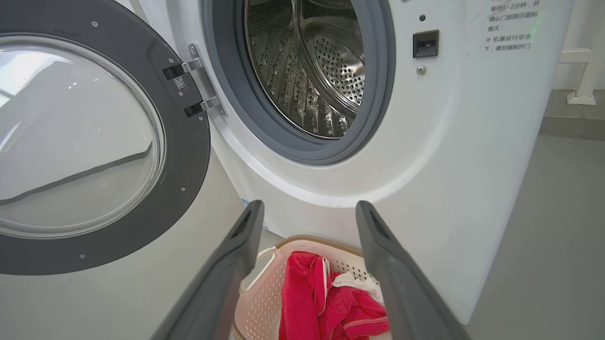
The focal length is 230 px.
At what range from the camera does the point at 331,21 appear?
0.558 metres

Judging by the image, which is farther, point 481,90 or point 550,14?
point 481,90

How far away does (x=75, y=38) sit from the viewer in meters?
0.338

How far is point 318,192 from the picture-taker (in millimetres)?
462

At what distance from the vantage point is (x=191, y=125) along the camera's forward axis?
48.3 centimetres

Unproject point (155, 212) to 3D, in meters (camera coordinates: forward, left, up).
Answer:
(0.490, 0.313, -0.090)

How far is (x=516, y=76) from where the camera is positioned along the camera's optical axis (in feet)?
0.575

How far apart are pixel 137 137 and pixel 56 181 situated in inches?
5.64

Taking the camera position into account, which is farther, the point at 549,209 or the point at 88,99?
the point at 549,209

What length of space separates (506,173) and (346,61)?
0.484 m

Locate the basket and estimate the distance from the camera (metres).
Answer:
(265,301), 0.476 metres

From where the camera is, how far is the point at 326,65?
630mm

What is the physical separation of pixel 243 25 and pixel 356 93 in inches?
13.25

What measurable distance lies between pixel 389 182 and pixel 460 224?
98 millimetres

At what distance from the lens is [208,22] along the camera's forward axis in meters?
0.380

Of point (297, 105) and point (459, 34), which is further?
point (297, 105)

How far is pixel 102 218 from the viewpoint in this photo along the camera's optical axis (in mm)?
433

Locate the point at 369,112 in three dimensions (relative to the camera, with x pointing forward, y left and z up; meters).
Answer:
(0.292, -0.086, 0.073)
